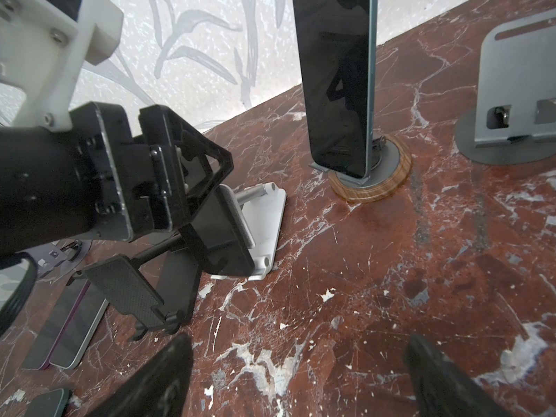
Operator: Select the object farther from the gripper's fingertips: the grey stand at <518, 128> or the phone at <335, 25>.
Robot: The grey stand.
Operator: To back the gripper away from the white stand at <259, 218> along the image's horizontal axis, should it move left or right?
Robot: Right.
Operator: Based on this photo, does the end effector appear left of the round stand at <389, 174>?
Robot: Yes.
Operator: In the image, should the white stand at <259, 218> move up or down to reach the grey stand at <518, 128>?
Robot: Up.
